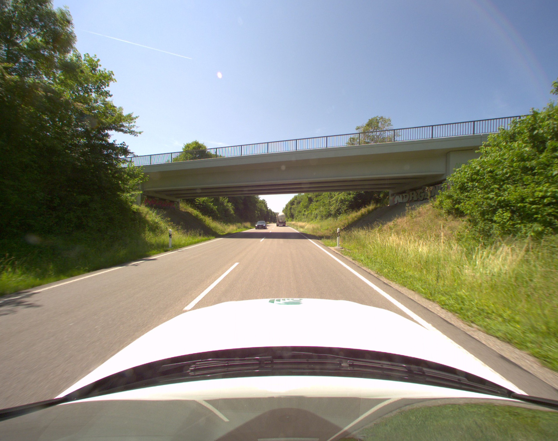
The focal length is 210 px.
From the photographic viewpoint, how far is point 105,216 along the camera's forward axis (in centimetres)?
1323

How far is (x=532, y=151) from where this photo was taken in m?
6.65

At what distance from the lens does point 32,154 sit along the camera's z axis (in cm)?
916

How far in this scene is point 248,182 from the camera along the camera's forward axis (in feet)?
64.5

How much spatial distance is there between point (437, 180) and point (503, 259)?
47.7ft

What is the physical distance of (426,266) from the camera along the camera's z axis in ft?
21.8

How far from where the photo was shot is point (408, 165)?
16.6 m

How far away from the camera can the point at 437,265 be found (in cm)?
614

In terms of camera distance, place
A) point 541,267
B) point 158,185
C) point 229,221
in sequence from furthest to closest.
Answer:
point 229,221 > point 158,185 > point 541,267

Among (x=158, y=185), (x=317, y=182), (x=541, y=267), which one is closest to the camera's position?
(x=541, y=267)

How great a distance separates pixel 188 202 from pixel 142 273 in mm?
30569

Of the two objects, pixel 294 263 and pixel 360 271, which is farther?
pixel 294 263

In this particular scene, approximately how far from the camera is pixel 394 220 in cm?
1454

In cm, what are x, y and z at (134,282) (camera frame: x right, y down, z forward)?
(-373, 157, 525)

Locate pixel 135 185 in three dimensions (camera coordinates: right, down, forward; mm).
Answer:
(-12578, -2810, 17872)

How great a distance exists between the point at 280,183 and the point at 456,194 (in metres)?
12.7

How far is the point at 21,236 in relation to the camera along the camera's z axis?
8882 millimetres

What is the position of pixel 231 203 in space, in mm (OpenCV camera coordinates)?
(-12777, -3809, 51527)

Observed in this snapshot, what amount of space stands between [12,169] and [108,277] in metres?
7.86

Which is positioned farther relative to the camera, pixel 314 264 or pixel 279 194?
pixel 279 194

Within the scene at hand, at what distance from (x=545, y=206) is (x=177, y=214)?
94.8 ft

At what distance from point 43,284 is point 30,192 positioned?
7102 mm

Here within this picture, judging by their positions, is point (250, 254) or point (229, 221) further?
point (229, 221)
